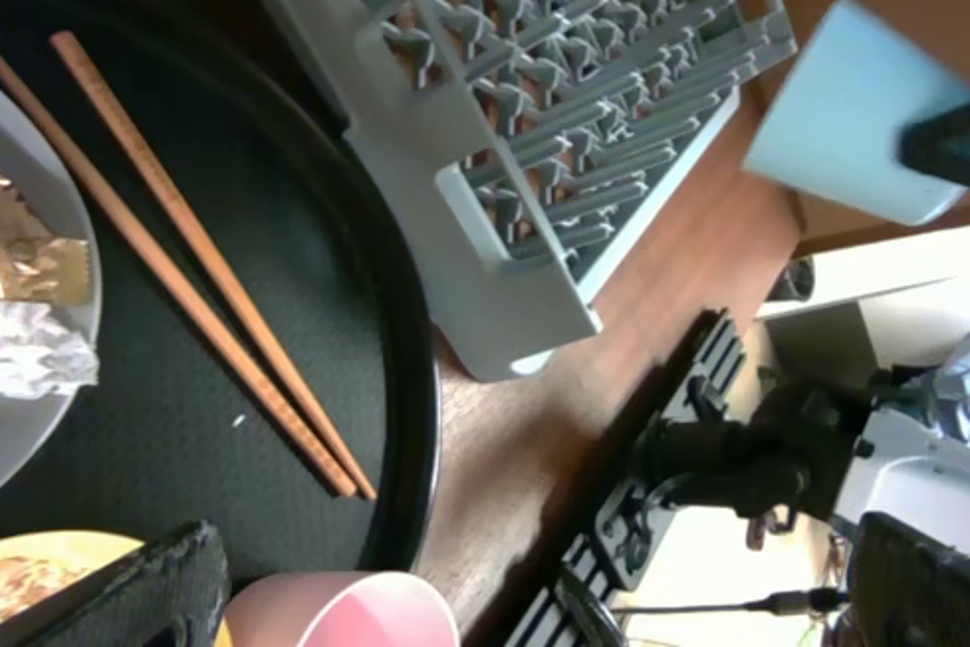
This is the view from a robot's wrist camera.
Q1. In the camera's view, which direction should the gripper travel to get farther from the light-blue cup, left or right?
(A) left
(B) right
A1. (A) left

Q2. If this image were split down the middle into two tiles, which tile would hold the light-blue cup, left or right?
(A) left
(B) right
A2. (B) right

